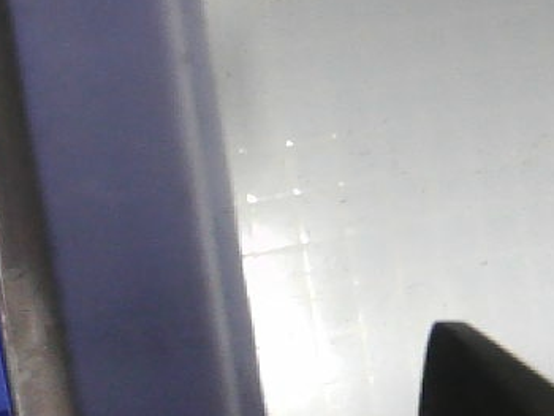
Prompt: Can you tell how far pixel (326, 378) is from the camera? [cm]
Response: 30.3 centimetres.

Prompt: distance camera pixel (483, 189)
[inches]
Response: 12.3 inches.

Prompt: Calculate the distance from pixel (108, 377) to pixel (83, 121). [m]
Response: 0.030 metres.

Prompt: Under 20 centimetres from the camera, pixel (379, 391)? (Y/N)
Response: N.

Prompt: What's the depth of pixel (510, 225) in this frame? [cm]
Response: 31.5 centimetres.

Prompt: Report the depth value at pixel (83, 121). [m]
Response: 0.085 metres.

